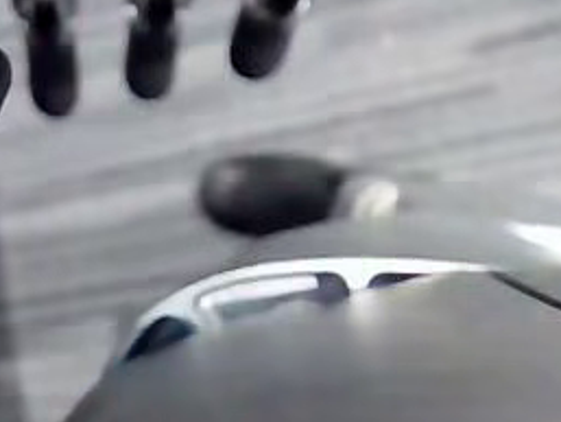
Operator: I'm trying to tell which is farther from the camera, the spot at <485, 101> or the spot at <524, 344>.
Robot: the spot at <485, 101>
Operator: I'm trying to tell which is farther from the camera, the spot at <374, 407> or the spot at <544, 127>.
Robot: the spot at <544, 127>
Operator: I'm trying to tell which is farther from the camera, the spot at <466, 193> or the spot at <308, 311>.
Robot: the spot at <466, 193>
